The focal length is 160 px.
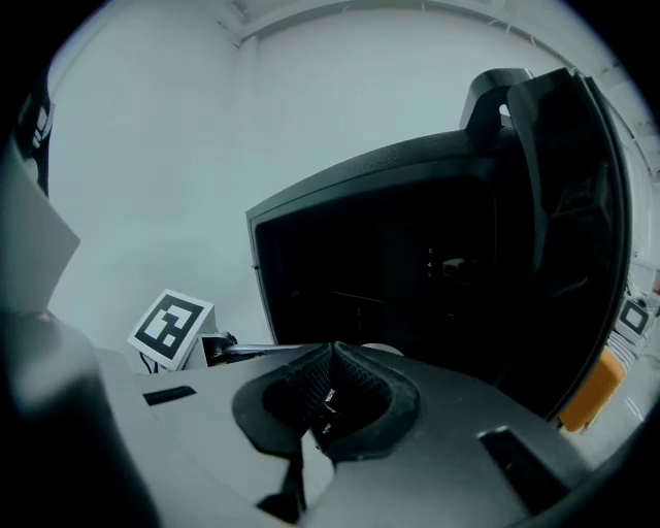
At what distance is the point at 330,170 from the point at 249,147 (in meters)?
0.950

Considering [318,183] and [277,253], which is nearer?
[318,183]

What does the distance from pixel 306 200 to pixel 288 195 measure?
3.9cm

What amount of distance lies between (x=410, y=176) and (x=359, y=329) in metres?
0.554

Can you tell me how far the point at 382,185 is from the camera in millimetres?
115

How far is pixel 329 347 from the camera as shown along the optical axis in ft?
0.316

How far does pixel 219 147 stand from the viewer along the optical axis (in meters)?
0.652

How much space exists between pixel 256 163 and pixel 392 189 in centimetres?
92.0

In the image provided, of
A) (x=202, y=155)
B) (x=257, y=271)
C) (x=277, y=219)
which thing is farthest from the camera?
(x=202, y=155)

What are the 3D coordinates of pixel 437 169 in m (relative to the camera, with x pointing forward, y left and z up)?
(0.085, -0.072, 0.065)

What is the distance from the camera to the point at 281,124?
642 mm

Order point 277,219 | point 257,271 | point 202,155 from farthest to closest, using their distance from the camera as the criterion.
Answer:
point 202,155
point 257,271
point 277,219

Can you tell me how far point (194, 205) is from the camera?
604mm

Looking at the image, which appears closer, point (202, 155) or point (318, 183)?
point (318, 183)

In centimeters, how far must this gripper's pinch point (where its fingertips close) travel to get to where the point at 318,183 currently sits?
15.0

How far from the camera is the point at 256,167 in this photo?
0.732 metres

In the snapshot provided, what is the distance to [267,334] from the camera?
92.7cm

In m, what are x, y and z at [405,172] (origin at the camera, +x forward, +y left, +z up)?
(0.099, -0.054, 0.068)

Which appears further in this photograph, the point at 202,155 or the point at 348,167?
the point at 202,155

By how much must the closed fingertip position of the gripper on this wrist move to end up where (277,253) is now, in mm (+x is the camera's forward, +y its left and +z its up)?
(200, 104, 76)

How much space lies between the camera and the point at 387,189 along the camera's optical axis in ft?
0.380

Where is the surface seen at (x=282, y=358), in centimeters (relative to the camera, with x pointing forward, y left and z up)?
(7.6, 2.8, -5.2)

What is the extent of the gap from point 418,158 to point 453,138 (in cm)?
2.8

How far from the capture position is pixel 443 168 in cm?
8.2

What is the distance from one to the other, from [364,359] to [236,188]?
102.1cm
